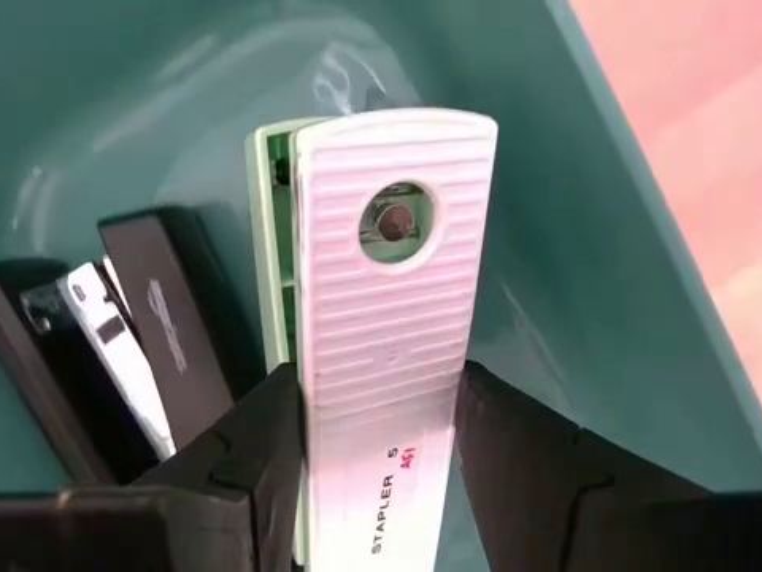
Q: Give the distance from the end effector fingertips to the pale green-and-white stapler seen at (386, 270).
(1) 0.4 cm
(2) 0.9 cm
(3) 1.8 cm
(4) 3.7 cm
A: (4)
